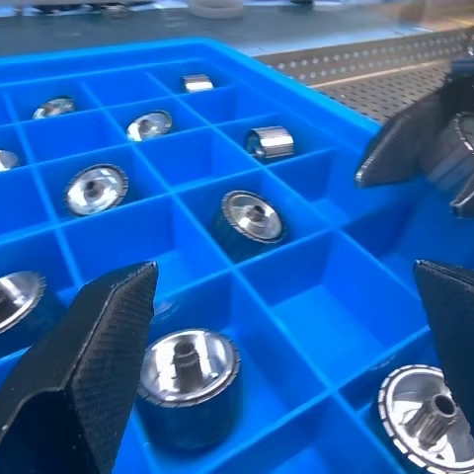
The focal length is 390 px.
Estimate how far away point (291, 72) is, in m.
0.43
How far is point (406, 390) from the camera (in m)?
0.14
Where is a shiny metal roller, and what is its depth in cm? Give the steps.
Location: (268, 143)
Endpoints: (245, 144), (293, 144)
Size in pixels = 293 - 245 = 48 px
Actual size ≈ 3.1 cm
Distance from the camera = focal length · actual size / size in pixels = 390 · 3.1 / 48 = 25.2 cm
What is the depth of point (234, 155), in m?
0.23
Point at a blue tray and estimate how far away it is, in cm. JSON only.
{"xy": [320, 311], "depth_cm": 18.1}
